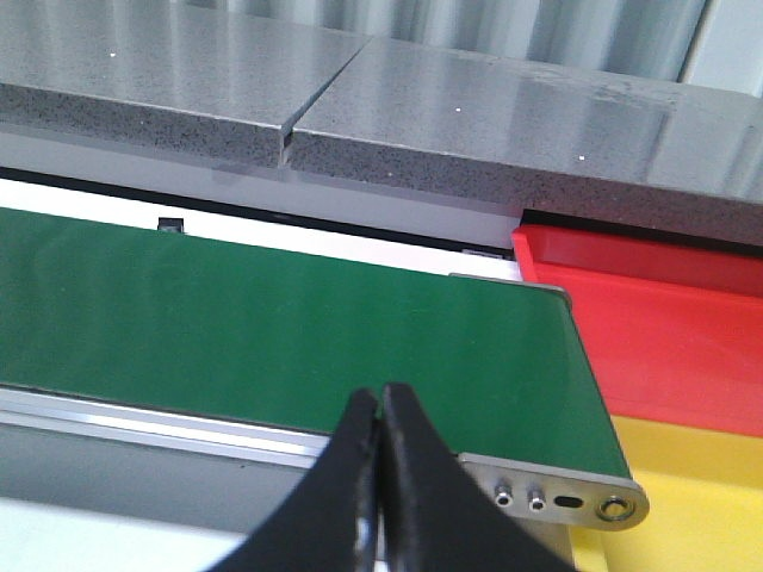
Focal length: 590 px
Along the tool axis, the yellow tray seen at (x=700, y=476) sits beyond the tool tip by 17.9 cm.
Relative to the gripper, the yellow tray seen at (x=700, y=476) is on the right.
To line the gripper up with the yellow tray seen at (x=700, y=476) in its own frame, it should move 18.0 cm right and 15.7 cm down.
